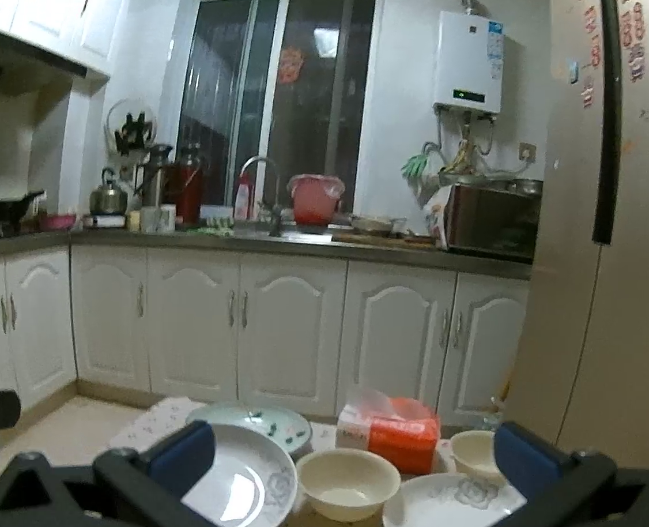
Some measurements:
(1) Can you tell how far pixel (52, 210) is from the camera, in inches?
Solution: Depth: 69.7 inches.
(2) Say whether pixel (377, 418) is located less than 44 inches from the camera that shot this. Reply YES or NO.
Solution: YES
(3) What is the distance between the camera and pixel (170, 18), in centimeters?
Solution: Roughly 194.0 centimeters from the viewpoint.
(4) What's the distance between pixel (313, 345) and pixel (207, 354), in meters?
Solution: ~0.403 meters
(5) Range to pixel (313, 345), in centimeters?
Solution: Close to 150.7 centimeters.
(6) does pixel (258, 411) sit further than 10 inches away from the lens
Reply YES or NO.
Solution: YES
